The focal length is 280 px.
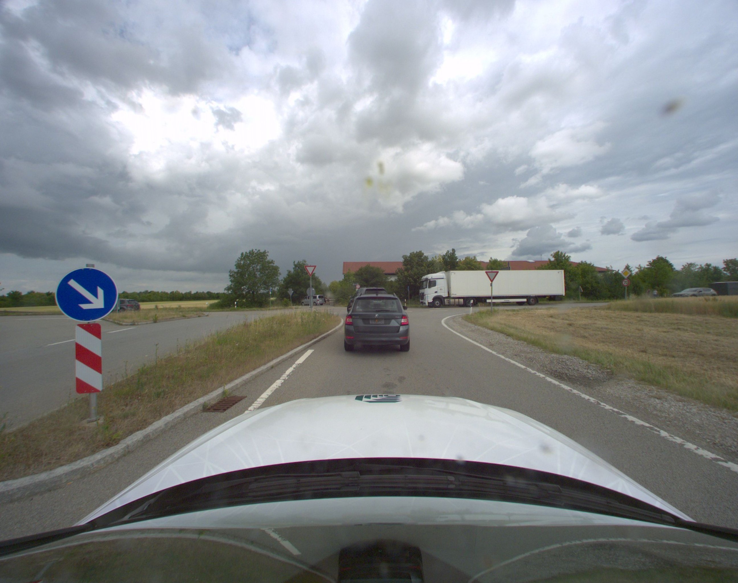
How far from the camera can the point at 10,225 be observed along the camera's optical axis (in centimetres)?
274

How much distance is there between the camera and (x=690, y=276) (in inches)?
1908

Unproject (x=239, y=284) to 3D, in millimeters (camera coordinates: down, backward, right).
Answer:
(-788, -38308, -18736)

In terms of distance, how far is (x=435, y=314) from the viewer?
18.0 meters

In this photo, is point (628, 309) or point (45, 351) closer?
point (45, 351)

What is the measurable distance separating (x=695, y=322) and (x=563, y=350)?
1029 centimetres

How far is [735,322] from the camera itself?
11.8 m

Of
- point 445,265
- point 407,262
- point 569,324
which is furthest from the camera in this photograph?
point 445,265

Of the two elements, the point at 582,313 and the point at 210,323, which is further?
the point at 582,313

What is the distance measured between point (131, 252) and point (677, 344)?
1271 cm

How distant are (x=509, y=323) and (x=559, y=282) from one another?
79.5 feet

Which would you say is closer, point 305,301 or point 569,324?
point 569,324

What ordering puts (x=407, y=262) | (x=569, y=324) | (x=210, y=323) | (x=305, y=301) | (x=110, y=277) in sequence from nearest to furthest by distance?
(x=110, y=277) → (x=569, y=324) → (x=210, y=323) → (x=407, y=262) → (x=305, y=301)

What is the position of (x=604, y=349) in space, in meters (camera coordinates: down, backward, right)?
(1.50, -7.05, 5.89)

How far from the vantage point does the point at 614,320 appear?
1339cm

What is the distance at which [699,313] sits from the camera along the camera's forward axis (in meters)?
14.9

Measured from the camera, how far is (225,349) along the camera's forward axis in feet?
21.2

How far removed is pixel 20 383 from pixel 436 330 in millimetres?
10736

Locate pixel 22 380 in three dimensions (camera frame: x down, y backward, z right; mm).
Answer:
(1678, -5176, -6593)

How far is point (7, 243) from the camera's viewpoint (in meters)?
2.76

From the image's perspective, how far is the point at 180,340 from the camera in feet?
30.5

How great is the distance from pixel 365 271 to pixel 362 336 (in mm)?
42626

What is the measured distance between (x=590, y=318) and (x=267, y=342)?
612 inches
